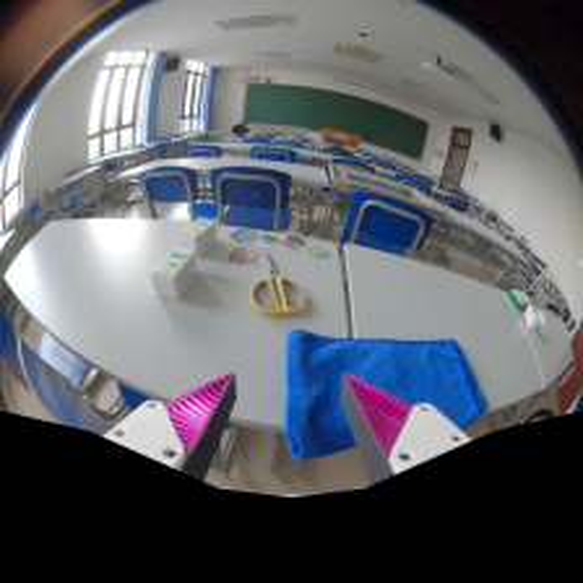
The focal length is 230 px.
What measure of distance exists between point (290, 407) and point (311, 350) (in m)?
0.083

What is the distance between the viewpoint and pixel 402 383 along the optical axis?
0.787 ft

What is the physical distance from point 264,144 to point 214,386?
2.742 meters

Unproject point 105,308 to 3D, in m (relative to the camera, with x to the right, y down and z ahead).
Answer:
(-0.298, 0.028, 0.269)

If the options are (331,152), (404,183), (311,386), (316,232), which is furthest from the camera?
(331,152)

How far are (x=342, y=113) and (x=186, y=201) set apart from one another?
627.3 cm

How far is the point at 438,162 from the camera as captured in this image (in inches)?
206.40

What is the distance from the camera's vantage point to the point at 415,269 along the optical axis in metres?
0.476

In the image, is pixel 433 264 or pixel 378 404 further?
pixel 433 264

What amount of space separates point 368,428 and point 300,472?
947 mm

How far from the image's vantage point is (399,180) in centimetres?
163.2

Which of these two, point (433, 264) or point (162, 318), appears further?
point (433, 264)

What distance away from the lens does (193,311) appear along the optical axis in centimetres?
30.2

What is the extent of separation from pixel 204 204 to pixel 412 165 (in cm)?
707.8

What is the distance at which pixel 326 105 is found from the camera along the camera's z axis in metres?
4.726

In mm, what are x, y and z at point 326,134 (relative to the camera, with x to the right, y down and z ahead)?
(867, -3911, 4658)

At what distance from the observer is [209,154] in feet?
5.188

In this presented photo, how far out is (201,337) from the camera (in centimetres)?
27.2

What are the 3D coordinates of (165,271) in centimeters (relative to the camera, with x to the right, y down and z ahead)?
(-18.1, -2.7, 29.0)

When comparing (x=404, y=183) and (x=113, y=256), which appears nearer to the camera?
(x=113, y=256)

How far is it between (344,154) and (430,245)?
60.76 inches

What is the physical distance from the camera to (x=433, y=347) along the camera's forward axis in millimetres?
289

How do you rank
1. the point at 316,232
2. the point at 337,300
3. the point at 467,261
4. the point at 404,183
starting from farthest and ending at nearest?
the point at 467,261
the point at 316,232
the point at 404,183
the point at 337,300
